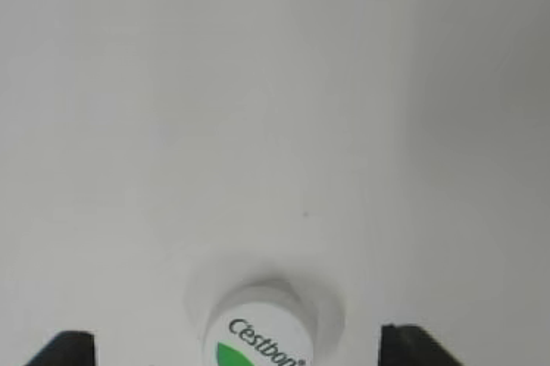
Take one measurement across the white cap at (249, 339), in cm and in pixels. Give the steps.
Physical size ≈ 3.0 cm
Edges: (205, 339), (313, 339)
Apparent size = 313 - 205 = 108 px
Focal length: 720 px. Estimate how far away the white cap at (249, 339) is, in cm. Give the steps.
Distance = focal length × physical size / apparent size = 720 × 3.0 / 108 = 20.0 cm
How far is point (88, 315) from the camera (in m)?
0.217
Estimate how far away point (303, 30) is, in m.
0.190
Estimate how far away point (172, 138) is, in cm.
20.0
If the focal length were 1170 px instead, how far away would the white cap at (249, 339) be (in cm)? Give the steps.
Distance = focal length × physical size / apparent size = 1170 × 3.0 / 108 = 32.5 cm
